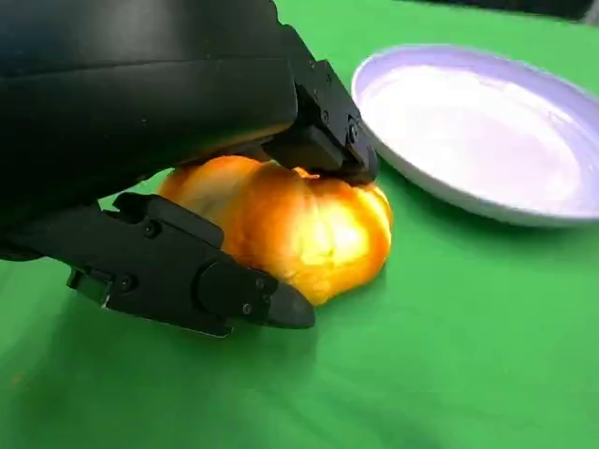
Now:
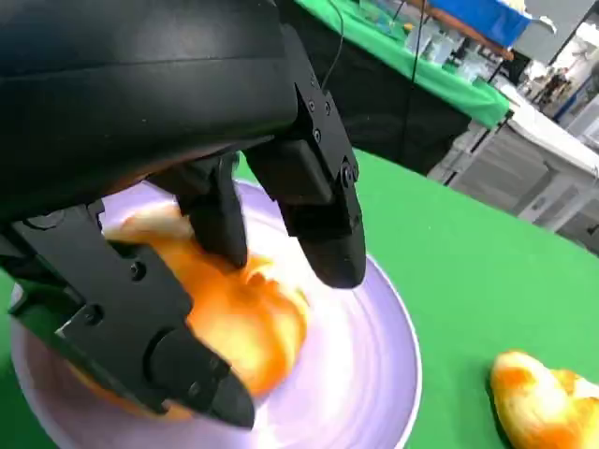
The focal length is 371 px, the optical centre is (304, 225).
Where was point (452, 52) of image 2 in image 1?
out of view
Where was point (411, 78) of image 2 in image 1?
out of view
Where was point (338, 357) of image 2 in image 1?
[566, 161]
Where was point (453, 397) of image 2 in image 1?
out of view
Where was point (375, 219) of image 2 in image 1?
[554, 65]
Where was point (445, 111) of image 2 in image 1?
out of view
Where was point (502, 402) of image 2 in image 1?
out of view
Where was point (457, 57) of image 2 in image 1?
out of view
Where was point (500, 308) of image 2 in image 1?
out of view
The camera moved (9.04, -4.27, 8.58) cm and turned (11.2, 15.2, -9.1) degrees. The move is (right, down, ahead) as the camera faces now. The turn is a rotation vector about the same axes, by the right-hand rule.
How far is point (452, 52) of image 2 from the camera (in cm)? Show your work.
Match in image 1: out of view, so can't triangulate
Estimated depth ≈ 86.1 cm
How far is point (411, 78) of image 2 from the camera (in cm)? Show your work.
Match in image 1: out of view, so can't triangulate
Estimated depth ≈ 82.6 cm
